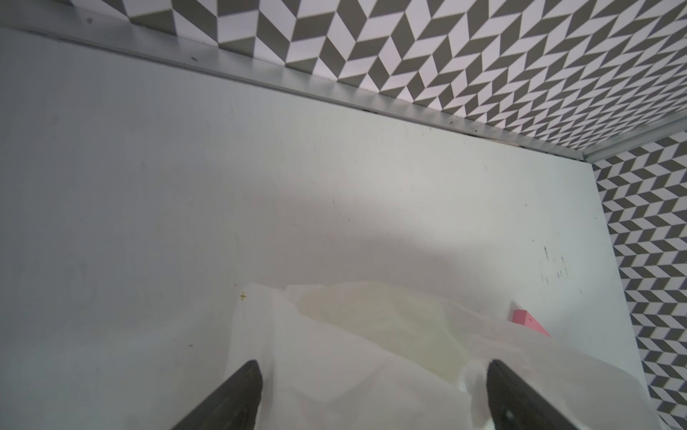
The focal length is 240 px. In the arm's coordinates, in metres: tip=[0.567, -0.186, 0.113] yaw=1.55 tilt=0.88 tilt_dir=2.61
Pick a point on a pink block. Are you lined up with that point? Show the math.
Pink block: pixel (523, 318)
Where the gripper would land if lowered vertically: (292, 338)
Error right in the image ~ 0.301 m
Error up in the image ~ 0.001 m
Image right, in the arm's axes = (cos(yaw), sin(yaw)) = (cos(1.55), sin(1.55)) = (0.021, 1.000)
Image up, in the arm's axes = (-sin(yaw), cos(yaw)) = (-1.000, 0.021)
Move = error right * image right + error up * image up = 0.301 * (0.021, 1.000) + 0.001 * (-1.000, 0.021) = (0.005, 0.301) m
New position = tip + move = (0.567, -0.186) + (0.005, 0.301) = (0.572, 0.115) m
Distance to move = sqrt(0.005**2 + 0.301**2) = 0.301 m
Lined up (within 0.02 m)? 0.301 >= 0.02, so no
